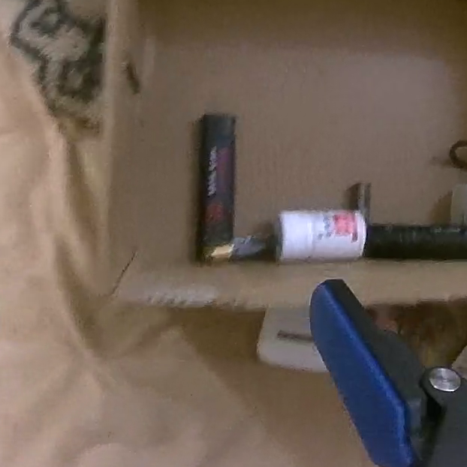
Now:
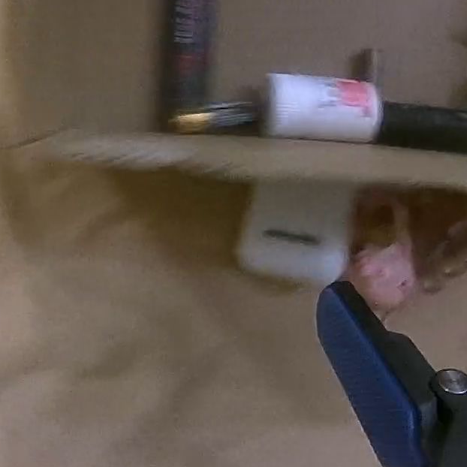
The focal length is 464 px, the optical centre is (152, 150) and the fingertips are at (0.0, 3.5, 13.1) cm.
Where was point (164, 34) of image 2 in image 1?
[198, 188]
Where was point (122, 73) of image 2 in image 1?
[166, 217]
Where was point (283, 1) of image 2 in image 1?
[290, 148]
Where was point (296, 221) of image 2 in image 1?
[302, 326]
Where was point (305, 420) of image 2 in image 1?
out of view
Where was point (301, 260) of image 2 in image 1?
[304, 353]
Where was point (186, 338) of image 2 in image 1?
[217, 415]
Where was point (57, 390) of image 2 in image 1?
[120, 454]
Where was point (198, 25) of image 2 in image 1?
[224, 177]
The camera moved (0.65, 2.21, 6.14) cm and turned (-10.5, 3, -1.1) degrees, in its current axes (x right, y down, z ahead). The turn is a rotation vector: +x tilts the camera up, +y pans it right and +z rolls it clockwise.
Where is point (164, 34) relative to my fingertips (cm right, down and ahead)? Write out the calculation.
Match in image 1: (198, 188)
Lens distortion: small
Corrected for the turn = (198, 188) rotated by (10.5, -3, 1.1) degrees = (174, 103)
Disparity in y = 103 - 34 = 69 px
Pixels from centre = 103 - 150 = -47 px
Depth = (focal length * move down - pixels from centre * move ahead) / disparity = (464 * 2.21 - (-47) * 6.14) / 69 = (1025.44 - (-288.58)) / 69 = 1314.02 / 69 = 19.0 cm
Right of the camera = (x - centre x) * depth / focal length = (164 - 152) * 19.0 / 464 = 0.5 cm
Down from the camera = (y - centre y) * depth / focal length = (34 - 150) * 19.0 / 464 = -4.8 cm
From the fingertips = (right, down, depth) - fingertips = (0.5, -4.8, 19.0) - (0.0, 3.5, 13.1) = (0.5, -8.3, 5.9) cm
Between the fingers? no
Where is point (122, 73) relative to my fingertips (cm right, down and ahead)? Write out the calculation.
Match in image 1: (166, 217)
Lens distortion: small
Corrected for the turn = (166, 217) rotated by (10.5, -3, 1.1) degrees = (141, 132)
Disparity in y = 132 - 73 = 59 px
Pixels from centre = 132 - 150 = -18 px
Depth = (focal length * move down - pixels from centre * move ahead) / disparity = (464 * 2.21 - (-18) * 6.14) / 59 = (1025.44 - (-110.52)) / 59 = 1135.96 / 59 = 19.3 cm
Right of the camera = (x - centre x) * depth / focal length = (122 - 152) * 19.3 / 464 = -1.2 cm
Down from the camera = (y - centre y) * depth / focal length = (73 - 150) * 19.3 / 464 = -3.2 cm
From the fingertips = (right, down, depth) - fingertips = (-1.2, -3.2, 19.3) - (0.0, 3.5, 13.1) = (-1.2, -6.7, 6.2) cm
Between the fingers? no
